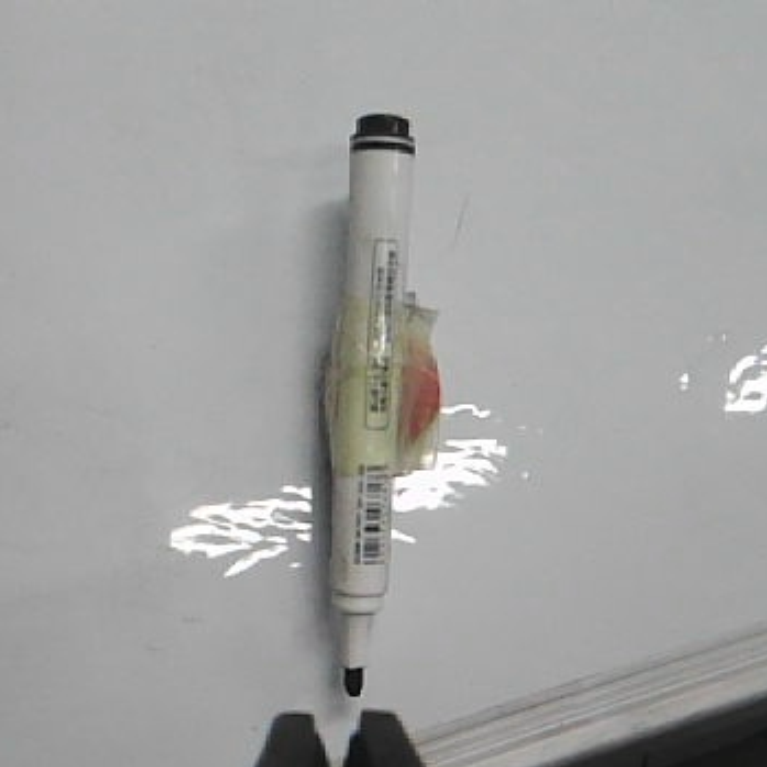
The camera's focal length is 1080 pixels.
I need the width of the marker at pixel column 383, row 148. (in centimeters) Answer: 1.5 cm
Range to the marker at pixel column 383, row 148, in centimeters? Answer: 24.2 cm
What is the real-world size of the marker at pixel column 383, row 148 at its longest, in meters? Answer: 0.136 m
